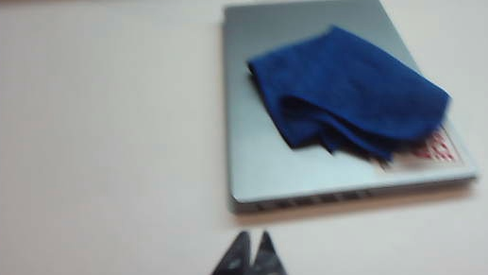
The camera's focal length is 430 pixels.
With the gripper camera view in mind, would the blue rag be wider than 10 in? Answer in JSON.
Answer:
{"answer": false}
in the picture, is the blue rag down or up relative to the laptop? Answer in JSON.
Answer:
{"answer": "up"}
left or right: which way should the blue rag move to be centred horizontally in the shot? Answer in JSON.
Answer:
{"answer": "left"}
